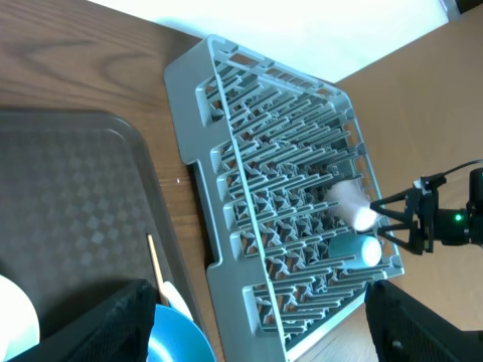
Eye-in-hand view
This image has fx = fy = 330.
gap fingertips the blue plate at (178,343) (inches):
12.6
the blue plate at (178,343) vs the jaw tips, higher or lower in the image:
lower
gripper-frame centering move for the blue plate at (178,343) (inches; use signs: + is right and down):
-3.7, 9.9
